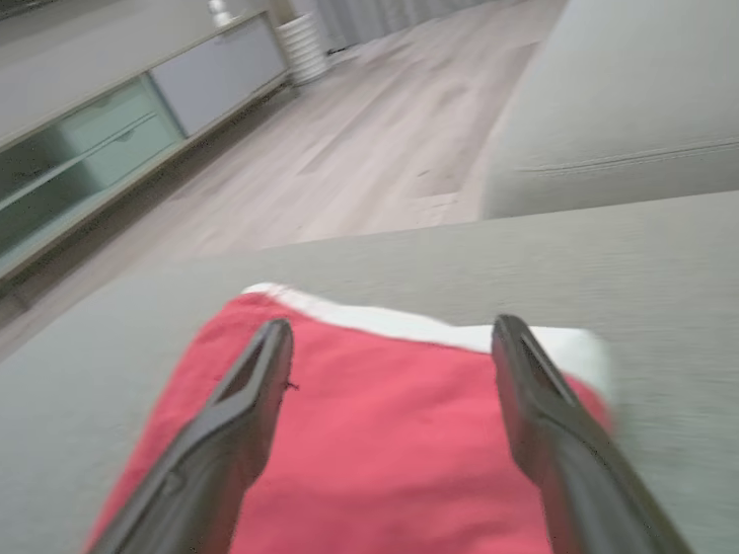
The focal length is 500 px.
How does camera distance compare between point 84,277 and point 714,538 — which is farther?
point 84,277

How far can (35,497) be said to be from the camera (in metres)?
0.282

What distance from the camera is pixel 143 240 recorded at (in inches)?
74.50

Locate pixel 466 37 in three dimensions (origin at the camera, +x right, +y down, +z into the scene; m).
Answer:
(0.506, -1.240, 2.609)

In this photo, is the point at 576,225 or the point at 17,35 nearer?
the point at 576,225

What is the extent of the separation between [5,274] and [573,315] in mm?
1951

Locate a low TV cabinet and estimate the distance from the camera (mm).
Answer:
(71, 152), 1923 mm

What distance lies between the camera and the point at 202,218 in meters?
1.834

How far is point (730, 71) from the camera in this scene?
1.378ft

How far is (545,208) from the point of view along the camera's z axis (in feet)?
1.533

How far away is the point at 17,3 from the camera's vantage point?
78.00 inches

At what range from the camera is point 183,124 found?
7.521 ft

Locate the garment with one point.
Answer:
(384, 455)

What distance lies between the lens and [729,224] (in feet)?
0.847

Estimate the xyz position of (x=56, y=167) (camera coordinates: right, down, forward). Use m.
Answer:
(-1.181, -0.413, 1.918)

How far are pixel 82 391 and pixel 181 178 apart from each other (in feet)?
7.406

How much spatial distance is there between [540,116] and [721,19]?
209 millimetres

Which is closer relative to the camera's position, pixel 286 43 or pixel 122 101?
pixel 122 101

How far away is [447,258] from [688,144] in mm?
233
